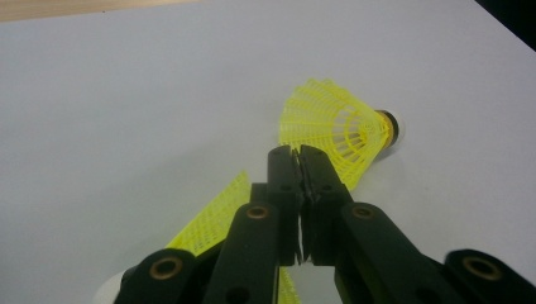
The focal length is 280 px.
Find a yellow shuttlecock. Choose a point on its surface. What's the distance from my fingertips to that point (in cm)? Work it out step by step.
Where the fingertips would meet: at (291, 170), depth ≈ 11.4 cm
Yellow shuttlecock: at (330, 122), depth ≈ 18.0 cm
Forward = object depth - fingertip depth = 18.0 - 11.4 = 6.6 cm
Right of the fingertips ≈ 3.1 cm
Down from the fingertips ≈ -2.7 cm
Total distance = √(forward² + right² + down²) = √(6.6² + 3.1² + (-2.7)²) = 7.8 cm
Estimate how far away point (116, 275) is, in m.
0.127
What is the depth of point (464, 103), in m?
0.236
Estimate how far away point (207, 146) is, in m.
0.171
